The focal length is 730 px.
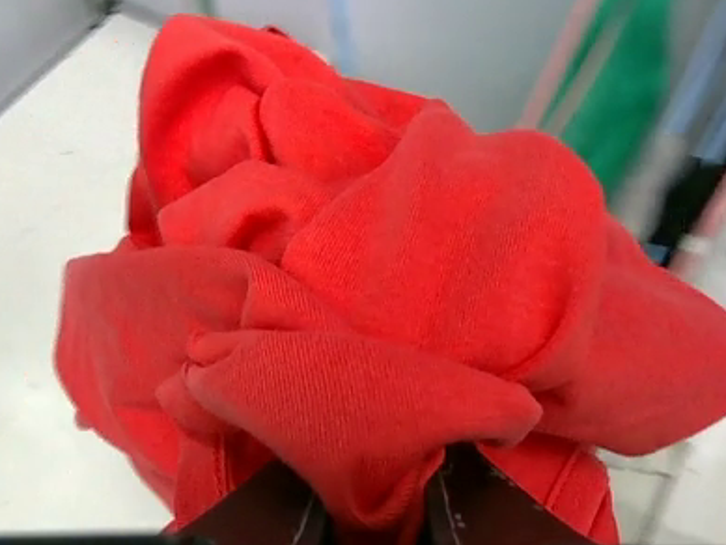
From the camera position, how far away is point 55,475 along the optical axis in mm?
608

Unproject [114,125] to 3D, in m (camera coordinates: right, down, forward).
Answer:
(-0.278, -0.163, 0.837)

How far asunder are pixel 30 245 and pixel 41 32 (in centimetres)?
32.4

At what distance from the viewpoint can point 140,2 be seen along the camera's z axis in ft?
3.05

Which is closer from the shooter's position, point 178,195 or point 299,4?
point 178,195

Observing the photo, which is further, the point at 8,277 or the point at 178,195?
the point at 8,277

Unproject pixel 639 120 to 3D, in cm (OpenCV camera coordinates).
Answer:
(20.9, -11.4, 54.9)

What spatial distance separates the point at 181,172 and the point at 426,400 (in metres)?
0.08

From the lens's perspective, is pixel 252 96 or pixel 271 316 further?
pixel 252 96

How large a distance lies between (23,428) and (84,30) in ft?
1.84

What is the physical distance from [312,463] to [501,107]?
0.73m

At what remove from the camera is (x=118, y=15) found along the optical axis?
37.30 inches

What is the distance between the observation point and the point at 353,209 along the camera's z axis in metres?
0.12

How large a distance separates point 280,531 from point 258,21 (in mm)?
860

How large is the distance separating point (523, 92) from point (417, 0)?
13.9cm

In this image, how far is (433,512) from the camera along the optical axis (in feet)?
0.27

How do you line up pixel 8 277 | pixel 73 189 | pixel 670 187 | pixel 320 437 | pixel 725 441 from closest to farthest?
pixel 320 437
pixel 670 187
pixel 725 441
pixel 8 277
pixel 73 189

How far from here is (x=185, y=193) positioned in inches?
5.83

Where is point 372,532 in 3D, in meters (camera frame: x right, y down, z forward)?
(0.001, 0.033, 0.089)

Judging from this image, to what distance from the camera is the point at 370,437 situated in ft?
0.30

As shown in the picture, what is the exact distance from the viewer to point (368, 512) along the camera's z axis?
0.09 metres

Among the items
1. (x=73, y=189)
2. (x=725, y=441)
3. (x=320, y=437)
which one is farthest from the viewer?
(x=73, y=189)

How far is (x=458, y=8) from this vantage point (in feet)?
2.35
